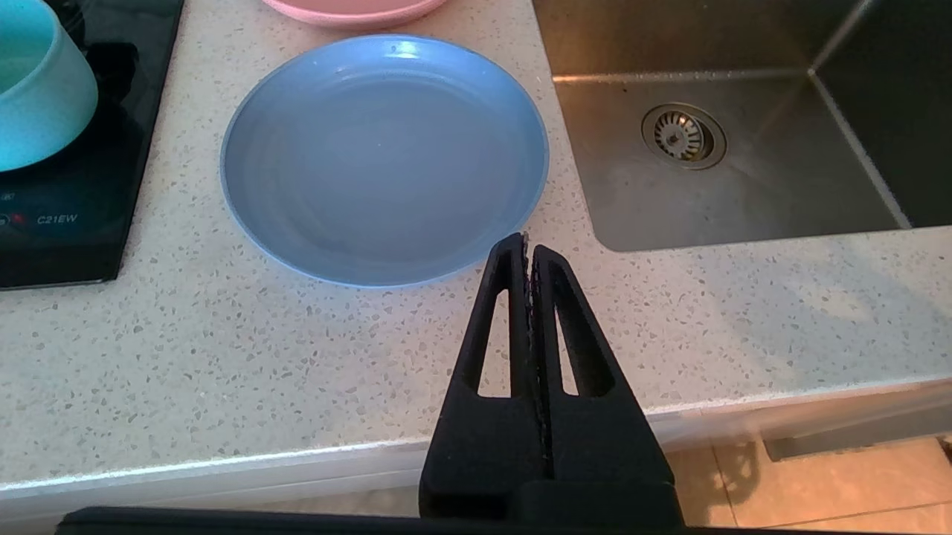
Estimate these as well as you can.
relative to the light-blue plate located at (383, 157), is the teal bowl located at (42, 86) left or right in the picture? left
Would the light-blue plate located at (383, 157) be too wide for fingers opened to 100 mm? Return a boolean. true
